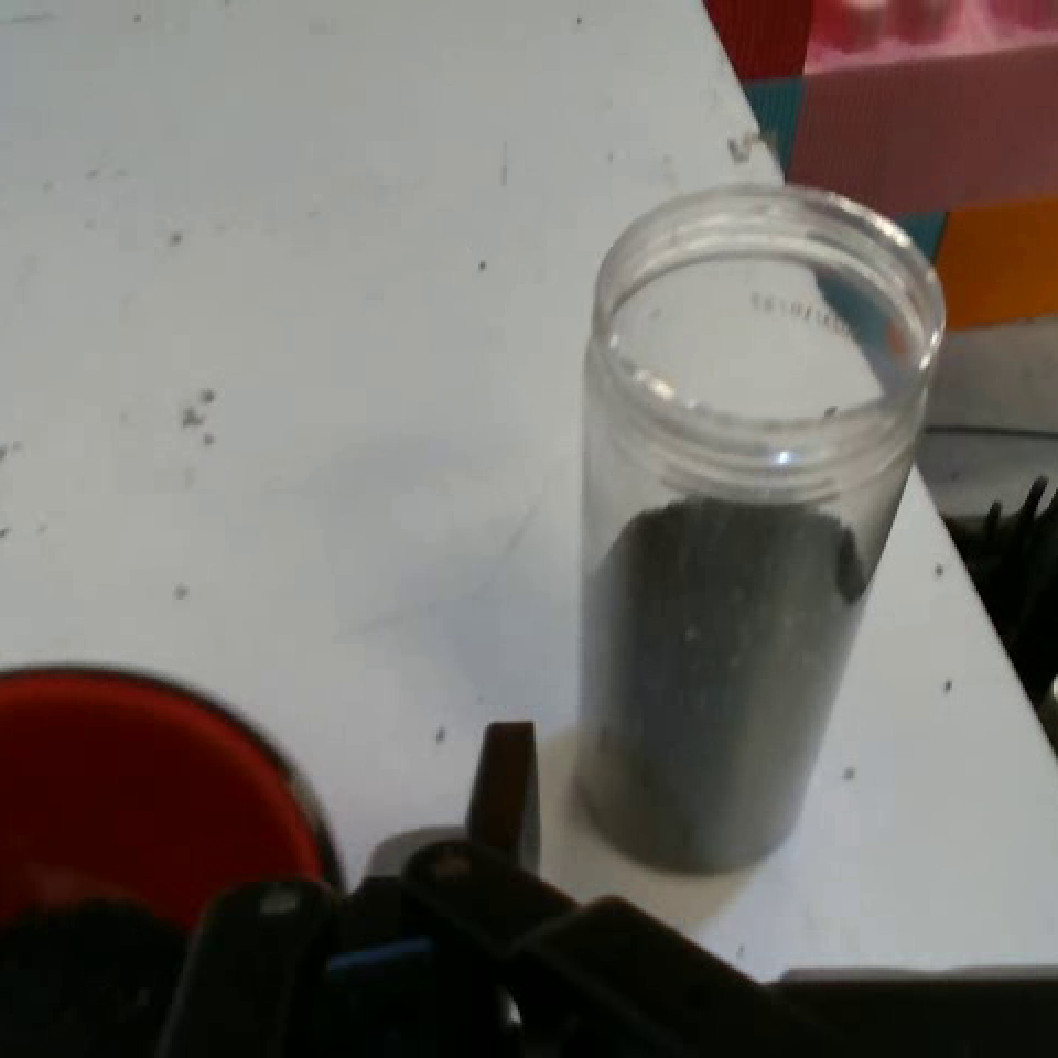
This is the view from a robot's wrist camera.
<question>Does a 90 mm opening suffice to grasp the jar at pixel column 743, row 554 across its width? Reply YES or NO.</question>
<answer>YES</answer>
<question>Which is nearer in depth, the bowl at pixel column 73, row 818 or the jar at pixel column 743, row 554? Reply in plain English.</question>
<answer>Between the jar at pixel column 743, row 554 and the bowl at pixel column 73, row 818, the nearer to the camera turns out to be the jar.</answer>
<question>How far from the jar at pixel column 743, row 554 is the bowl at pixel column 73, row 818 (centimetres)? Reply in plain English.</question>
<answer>In the real scene, the bowl at pixel column 73, row 818 and the jar at pixel column 743, row 554 are separated by 20.3 cm, point to point.</answer>
